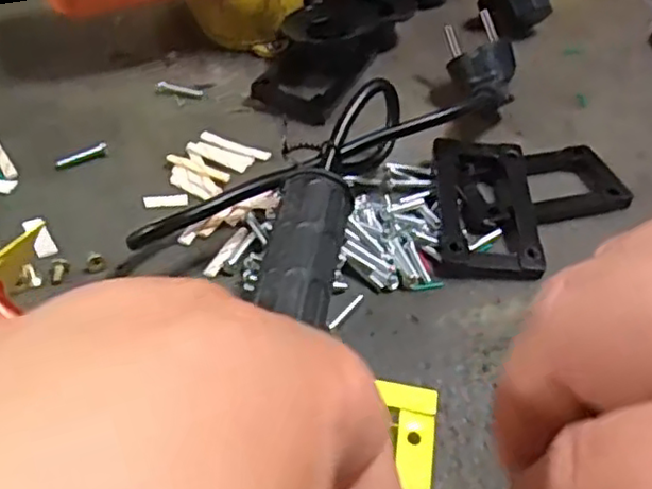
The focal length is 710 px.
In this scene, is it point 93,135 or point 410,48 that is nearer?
point 93,135

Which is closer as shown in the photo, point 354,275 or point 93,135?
point 354,275

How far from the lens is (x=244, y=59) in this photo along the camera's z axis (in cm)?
37.9

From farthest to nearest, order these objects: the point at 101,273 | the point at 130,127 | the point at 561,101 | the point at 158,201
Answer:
the point at 561,101
the point at 130,127
the point at 158,201
the point at 101,273

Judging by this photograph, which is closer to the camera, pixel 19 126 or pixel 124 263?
pixel 124 263

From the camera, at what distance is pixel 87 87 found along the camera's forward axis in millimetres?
360

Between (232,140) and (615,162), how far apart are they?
0.611 feet

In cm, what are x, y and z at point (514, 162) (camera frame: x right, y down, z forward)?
(8.5, -3.7, 32.1)

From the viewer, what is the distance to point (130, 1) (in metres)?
0.338

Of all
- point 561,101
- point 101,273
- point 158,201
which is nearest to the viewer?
point 101,273

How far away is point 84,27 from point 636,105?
309mm

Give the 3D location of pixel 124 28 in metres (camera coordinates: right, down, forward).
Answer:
(-0.115, -0.123, 0.403)

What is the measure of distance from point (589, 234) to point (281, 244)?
5.79 inches

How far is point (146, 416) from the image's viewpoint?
70mm

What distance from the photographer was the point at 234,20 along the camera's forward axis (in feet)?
1.235

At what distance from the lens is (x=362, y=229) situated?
28.6cm

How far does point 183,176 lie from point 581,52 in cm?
25.9

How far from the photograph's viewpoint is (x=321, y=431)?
8.5 cm

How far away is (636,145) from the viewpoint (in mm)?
360

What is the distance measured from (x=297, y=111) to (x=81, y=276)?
13.4 centimetres

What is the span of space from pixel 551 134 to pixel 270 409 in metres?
0.317

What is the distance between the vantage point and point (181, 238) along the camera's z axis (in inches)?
11.34

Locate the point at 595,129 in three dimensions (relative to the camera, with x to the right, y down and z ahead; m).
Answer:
(0.139, -0.059, 0.367)
